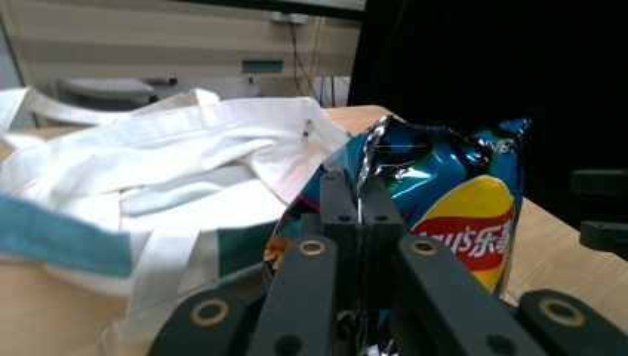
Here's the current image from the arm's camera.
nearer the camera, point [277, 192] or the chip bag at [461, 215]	chip bag at [461, 215]
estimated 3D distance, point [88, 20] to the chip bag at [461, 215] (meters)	1.429
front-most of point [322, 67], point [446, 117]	point [446, 117]
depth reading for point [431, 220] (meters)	0.126
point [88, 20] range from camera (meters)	1.121
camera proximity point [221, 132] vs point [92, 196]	point [92, 196]
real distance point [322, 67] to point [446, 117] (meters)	0.672
